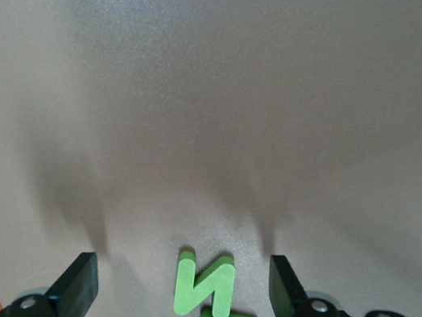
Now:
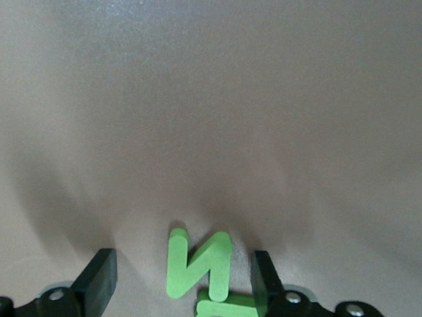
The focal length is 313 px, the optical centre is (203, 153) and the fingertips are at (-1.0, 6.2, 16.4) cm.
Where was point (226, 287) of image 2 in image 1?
[228, 307]
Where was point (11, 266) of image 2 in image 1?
[30, 278]
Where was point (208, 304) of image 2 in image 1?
out of view
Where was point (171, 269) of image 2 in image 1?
[179, 288]
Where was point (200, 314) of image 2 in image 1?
out of view
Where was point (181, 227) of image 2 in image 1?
[190, 251]
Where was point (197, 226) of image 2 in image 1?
[204, 250]
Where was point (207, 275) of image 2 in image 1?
[211, 295]
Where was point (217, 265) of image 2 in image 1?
[221, 287]
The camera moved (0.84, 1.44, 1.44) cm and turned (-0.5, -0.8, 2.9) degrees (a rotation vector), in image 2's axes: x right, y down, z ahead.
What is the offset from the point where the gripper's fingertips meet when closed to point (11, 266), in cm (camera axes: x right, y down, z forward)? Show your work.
In image 1: (30, 278)
Lens distortion: small
Without the rotation = (30, 278) rotated by (0.5, 0.8, -2.9) degrees = (43, 282)
Parallax in x = 43 − 11 = 32 px
Pixels from centre = 43 − 203 = -160 px
Depth = (focal length × move right − pixels from centre × move ahead) ÷ parallax = (313 × 0.84 − (-160) × 1.44) ÷ 32 = (262.92 − (-230.4)) ÷ 32 = 493.32 ÷ 32 = 15.4 cm
Right of the camera = (x − centre x) × depth ÷ focal length = (11 − 203) × 15.4 ÷ 313 = -9.4 cm
Down from the camera = (y − centre y) × depth ÷ focal length = (266 − 153) × 15.4 ÷ 313 = 5.6 cm
Offset = (right, down, depth) − fingertips = (-9.4, 5.6, 15.4) − (-1.0, 6.2, 16.4) = (-8.4, -0.6, -1.0) cm
Is that point where the fingertips would close? no
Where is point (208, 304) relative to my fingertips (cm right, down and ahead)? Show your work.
In image 1: out of view, so can't triangulate
Depth by eye ≈ 14.8 cm
Right of the camera = (x − centre x) × depth ÷ focal length = (208 − 203) × 14.8 ÷ 313 = 0.2 cm
Down from the camera = (y − centre y) × depth ÷ focal length = (304 − 153) × 14.8 ÷ 313 = 7.1 cm
Offset = (right, down, depth) − fingertips = (0.2, 7.1, 14.8) − (-1.0, 6.2, 16.4) = (1.2, 0.9, -1.6) cm
Is that point where the fingertips would close? yes
